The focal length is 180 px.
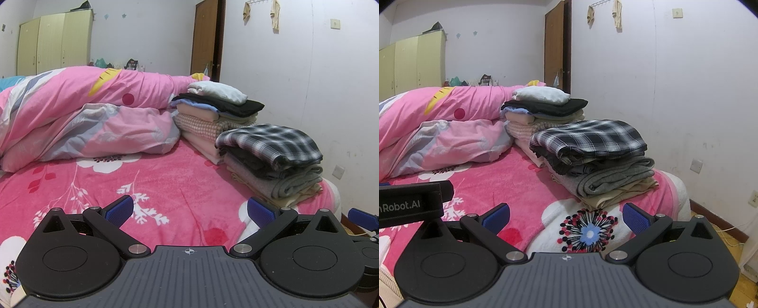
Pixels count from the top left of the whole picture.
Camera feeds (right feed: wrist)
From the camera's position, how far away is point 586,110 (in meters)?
1.896

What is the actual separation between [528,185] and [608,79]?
1.411 meters

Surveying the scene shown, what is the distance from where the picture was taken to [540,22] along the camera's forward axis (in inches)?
79.35

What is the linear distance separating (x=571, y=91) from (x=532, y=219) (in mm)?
1939

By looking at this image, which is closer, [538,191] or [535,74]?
[538,191]

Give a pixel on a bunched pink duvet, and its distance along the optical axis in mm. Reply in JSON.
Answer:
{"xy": [438, 133], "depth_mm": 557}

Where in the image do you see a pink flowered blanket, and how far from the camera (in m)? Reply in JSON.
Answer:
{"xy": [502, 180], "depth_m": 0.525}

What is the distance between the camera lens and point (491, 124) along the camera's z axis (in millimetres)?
713

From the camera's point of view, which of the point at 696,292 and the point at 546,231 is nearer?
the point at 696,292

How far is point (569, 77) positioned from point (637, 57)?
3.146 ft

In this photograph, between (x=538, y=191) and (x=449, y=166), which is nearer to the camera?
(x=538, y=191)

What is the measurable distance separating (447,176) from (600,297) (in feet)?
2.200

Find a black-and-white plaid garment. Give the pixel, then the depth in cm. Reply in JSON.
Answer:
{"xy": [590, 137], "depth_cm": 41.5}

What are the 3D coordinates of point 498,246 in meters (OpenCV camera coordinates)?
(-0.027, 0.032, 0.062)

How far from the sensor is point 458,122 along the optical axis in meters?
0.607

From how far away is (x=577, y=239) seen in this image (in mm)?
338

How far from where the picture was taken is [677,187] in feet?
1.727

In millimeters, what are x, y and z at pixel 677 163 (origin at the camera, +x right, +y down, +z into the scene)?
(825, -24, 1158)

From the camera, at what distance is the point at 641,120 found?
1.348 meters

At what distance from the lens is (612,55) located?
1356 millimetres
